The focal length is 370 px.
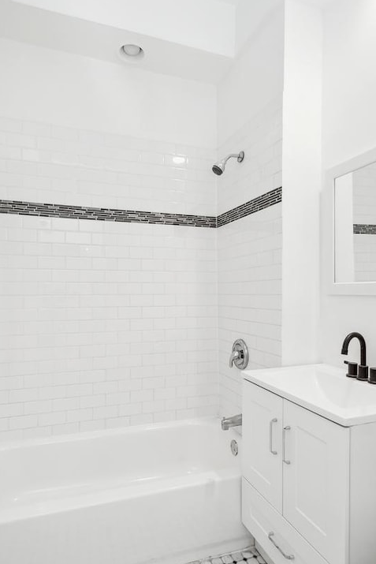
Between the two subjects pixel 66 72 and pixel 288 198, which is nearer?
pixel 288 198

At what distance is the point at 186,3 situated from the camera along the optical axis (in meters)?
2.28

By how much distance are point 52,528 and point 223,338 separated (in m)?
1.48

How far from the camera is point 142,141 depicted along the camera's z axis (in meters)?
2.52

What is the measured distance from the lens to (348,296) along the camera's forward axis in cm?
180

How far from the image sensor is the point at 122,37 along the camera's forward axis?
220 cm

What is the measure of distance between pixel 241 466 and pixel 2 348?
1.51 meters

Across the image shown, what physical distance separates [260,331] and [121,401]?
103 cm

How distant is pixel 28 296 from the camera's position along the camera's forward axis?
7.35 feet

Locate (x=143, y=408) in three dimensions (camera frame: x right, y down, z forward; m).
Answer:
(-0.30, 0.85, 2.46)

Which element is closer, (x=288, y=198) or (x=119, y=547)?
(x=119, y=547)

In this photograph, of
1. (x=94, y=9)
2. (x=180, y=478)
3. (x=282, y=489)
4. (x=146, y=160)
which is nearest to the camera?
(x=282, y=489)

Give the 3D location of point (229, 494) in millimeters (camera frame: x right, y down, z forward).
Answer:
(202, 1028, 1754)

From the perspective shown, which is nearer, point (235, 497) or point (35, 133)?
point (235, 497)

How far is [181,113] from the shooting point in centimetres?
262

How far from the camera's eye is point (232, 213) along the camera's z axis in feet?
8.10

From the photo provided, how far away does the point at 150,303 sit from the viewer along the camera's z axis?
2501mm

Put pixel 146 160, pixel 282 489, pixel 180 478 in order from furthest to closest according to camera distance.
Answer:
pixel 146 160 > pixel 180 478 > pixel 282 489

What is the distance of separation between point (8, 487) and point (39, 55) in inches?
99.8

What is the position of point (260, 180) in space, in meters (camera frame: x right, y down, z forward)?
(0.41, -0.57, 2.14)

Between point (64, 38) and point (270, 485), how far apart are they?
2.59 metres

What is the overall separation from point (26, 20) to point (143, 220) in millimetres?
1230

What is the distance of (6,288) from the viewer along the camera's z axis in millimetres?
2201
